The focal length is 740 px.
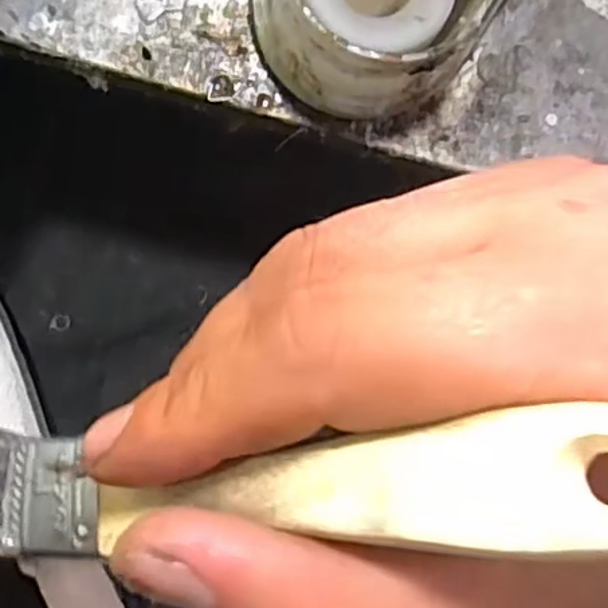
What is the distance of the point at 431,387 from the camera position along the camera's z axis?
0.10m

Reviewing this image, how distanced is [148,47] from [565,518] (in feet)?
0.97

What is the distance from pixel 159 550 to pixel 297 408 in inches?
1.18

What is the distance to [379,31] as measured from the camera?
11.84 inches

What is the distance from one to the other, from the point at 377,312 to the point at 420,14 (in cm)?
24.1

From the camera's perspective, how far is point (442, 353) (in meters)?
0.10

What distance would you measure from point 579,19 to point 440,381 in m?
0.32

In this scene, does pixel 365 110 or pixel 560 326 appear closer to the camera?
pixel 560 326

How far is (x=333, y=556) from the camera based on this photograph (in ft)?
0.36

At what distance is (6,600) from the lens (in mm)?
154

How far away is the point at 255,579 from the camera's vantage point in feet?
0.35

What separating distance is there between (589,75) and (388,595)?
0.32 m

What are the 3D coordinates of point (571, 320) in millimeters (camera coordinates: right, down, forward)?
(34, 2, 97)

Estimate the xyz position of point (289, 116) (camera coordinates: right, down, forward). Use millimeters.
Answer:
(-7, -86, 339)

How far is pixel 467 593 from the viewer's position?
11.1 centimetres

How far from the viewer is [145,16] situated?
0.33 metres

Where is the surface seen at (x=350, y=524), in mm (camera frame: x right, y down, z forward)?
(7, 31, 106)

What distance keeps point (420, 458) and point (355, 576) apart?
0.02 meters

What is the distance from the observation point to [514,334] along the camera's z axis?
9.7 centimetres

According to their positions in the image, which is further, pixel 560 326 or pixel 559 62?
pixel 559 62
